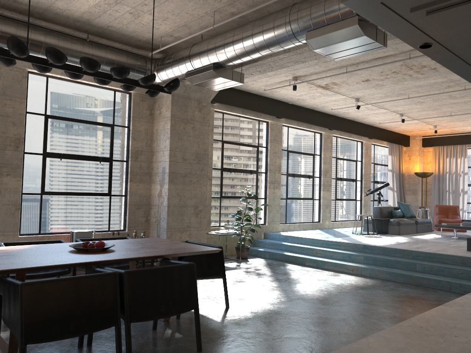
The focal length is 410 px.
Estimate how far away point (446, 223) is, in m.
9.835
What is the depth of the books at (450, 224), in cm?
984.5
